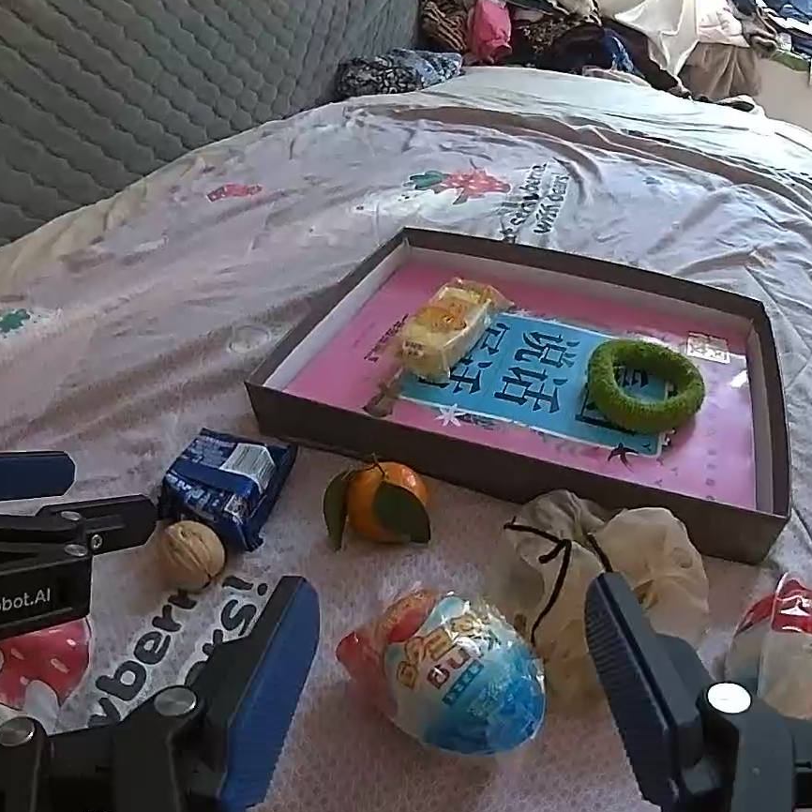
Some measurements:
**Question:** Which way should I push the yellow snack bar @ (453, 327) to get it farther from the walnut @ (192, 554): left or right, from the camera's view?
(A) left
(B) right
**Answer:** B

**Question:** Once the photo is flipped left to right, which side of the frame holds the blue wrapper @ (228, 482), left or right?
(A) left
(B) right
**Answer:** B

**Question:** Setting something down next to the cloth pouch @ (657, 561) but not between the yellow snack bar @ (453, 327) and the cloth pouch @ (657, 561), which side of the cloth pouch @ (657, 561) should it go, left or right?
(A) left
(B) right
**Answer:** B

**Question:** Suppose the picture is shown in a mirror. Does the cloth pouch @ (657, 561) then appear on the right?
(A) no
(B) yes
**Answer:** A

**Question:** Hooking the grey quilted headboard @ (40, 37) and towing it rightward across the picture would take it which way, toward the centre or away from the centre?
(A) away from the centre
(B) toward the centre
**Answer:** B

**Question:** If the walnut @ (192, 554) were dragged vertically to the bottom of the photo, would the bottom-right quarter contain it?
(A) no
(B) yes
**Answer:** A

